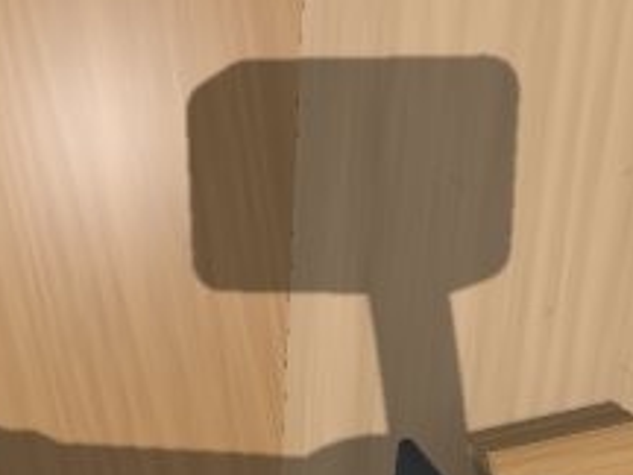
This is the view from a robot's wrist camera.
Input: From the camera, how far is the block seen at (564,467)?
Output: 5.4 in
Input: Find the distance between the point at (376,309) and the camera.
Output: 5.3 in
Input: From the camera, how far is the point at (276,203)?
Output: 5.1 in
